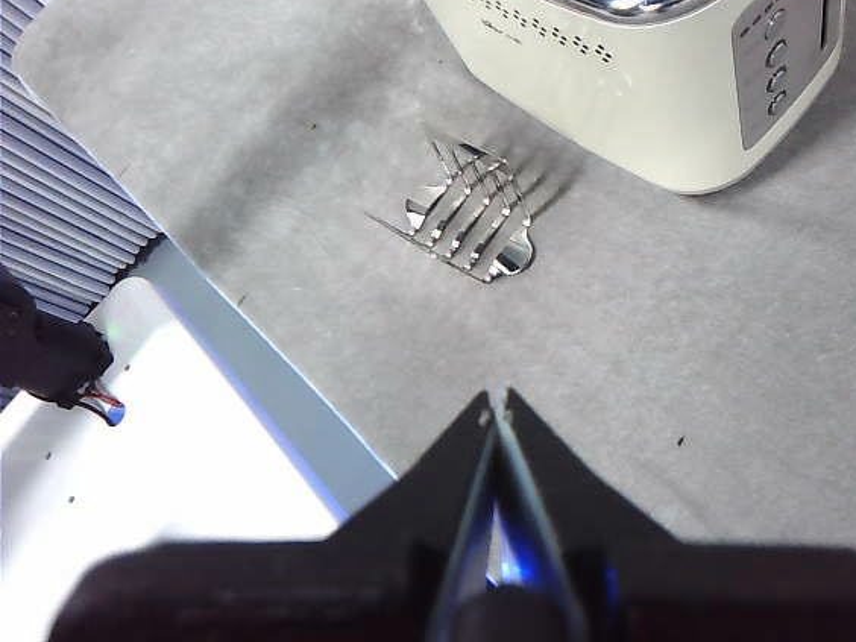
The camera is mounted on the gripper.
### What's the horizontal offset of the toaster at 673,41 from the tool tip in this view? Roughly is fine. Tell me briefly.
Taken left-right from the claw, the toaster at 673,41 is located 7 centimetres to the right.

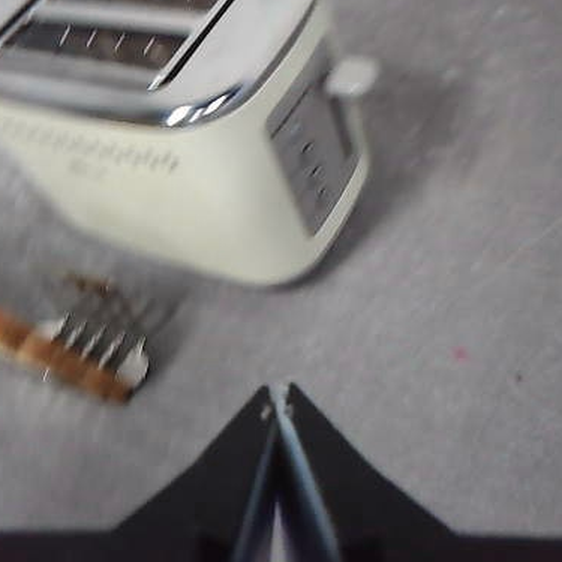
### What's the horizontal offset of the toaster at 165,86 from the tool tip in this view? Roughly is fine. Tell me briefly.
Taken left-right from the claw, the toaster at 165,86 is located 6 centimetres to the left.

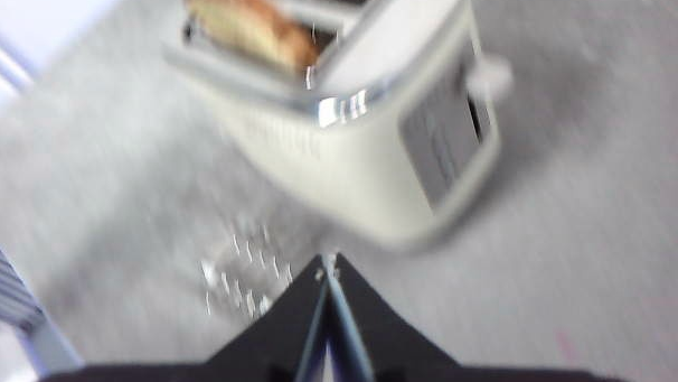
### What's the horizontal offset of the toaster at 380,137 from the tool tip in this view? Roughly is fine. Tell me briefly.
Taken left-right from the claw, the toaster at 380,137 is located 3 centimetres to the right.

